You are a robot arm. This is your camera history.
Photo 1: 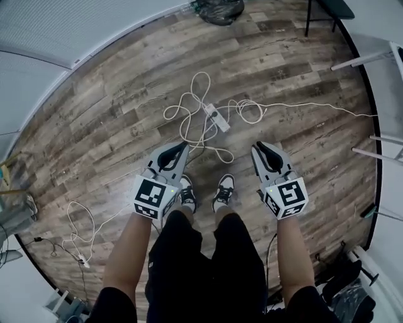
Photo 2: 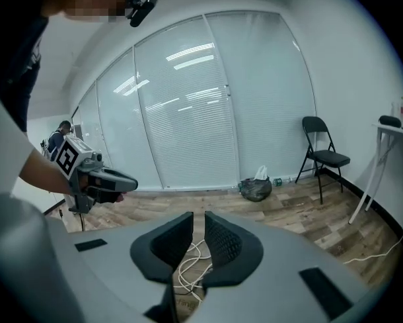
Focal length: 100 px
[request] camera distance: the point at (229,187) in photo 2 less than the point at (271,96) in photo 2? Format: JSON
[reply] {"answer": false}
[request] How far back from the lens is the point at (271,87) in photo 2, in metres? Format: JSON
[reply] {"answer_m": 0.813}
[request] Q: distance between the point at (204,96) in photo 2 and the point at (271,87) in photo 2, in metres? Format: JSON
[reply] {"answer_m": 0.741}
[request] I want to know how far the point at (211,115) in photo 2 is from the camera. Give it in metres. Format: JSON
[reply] {"answer_m": 1.029}
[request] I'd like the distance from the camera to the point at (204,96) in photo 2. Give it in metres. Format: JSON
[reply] {"answer_m": 0.975}
